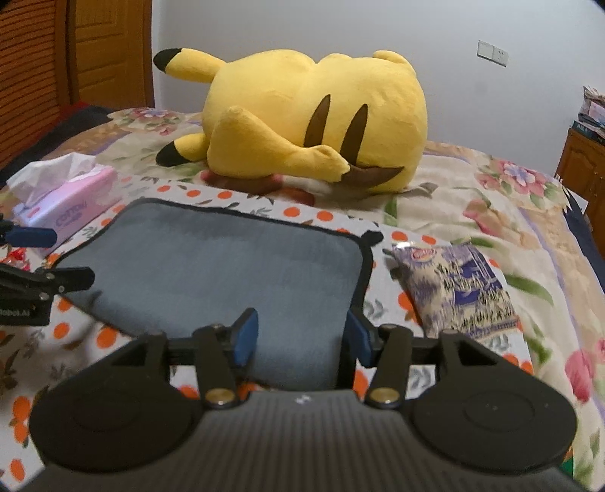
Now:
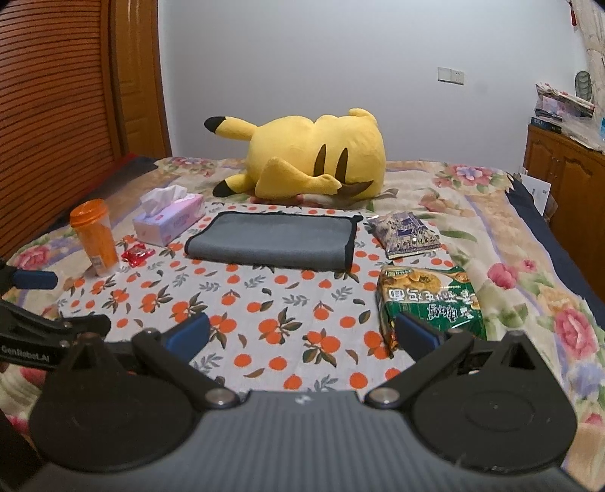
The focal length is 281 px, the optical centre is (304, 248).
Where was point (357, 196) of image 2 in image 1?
[374, 188]
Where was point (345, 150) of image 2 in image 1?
[363, 108]
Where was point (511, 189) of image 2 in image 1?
[568, 209]
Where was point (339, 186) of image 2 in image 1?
[346, 168]
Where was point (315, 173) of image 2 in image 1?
[306, 141]
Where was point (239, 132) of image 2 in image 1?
[196, 70]
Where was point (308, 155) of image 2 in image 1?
[298, 110]
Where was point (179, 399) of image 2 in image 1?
on the gripper
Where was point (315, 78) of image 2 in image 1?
[330, 30]
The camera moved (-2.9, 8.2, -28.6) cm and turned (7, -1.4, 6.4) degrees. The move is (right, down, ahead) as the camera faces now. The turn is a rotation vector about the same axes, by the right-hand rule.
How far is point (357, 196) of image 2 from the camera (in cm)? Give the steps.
Match in image 1: (374, 188)
Lens distortion: small
Without the rotation = (374, 188) rotated by (-7, 1.4, -6.4) degrees = (375, 215)
Parallax in y = 215 − 196 = 19 px
Pixels from centre = 215 − 248 = -33 px
Depth = (focal length × move down − pixels from centre × move ahead) ÷ parallax = (281 × 8.2 − (-33) × (-28.6)) ÷ 19 = (2304.2 − 943.8) ÷ 19 = 1360.4 ÷ 19 = 71.6 cm
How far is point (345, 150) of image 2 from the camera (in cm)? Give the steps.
Match in image 1: (363, 108)
Lens distortion: too large to triangulate
Estimated depth ≈ 65.2 cm
